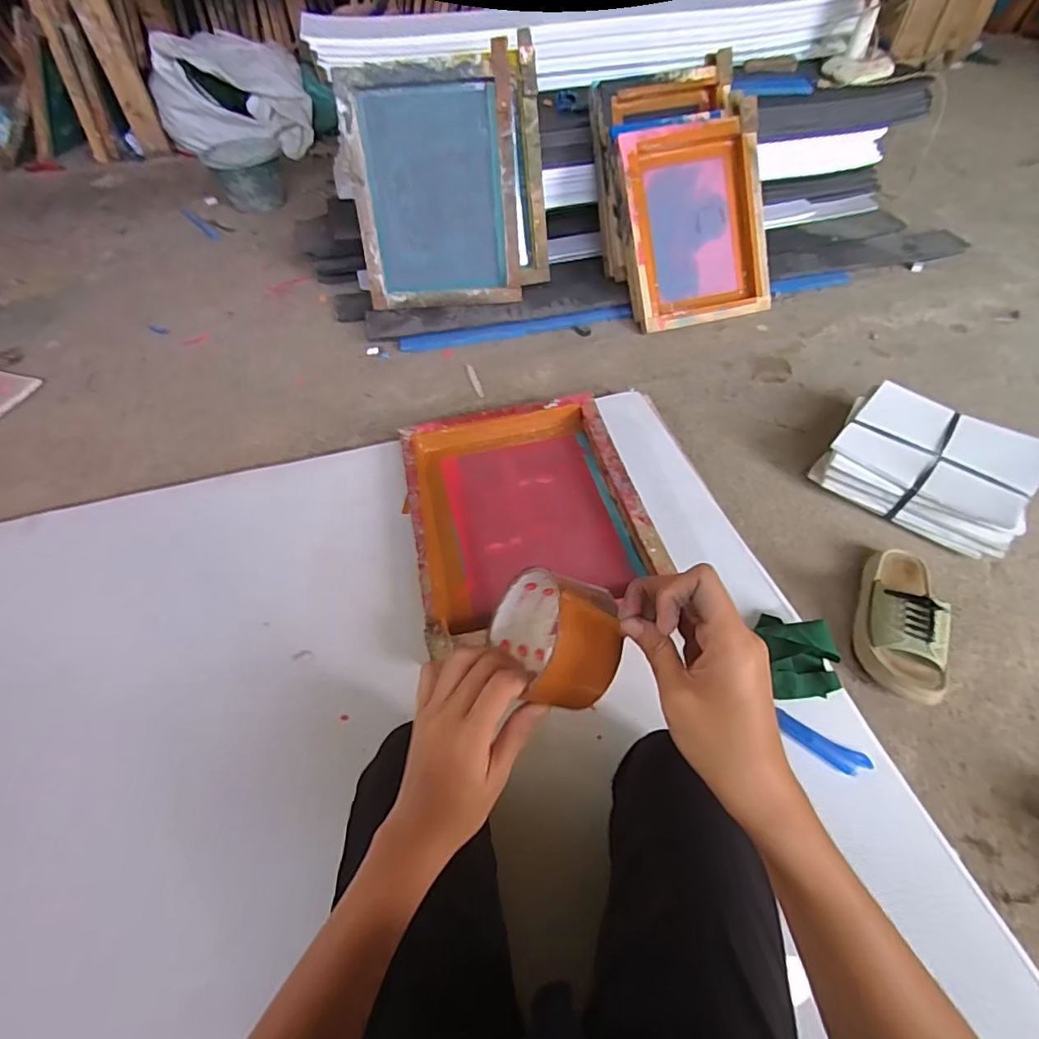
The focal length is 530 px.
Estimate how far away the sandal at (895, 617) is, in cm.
74.3
